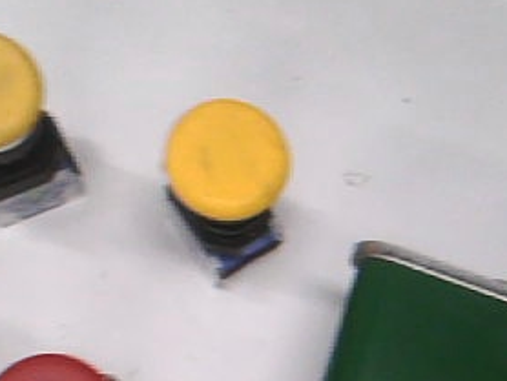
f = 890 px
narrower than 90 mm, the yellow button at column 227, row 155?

Yes

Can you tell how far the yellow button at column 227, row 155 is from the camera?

265 mm

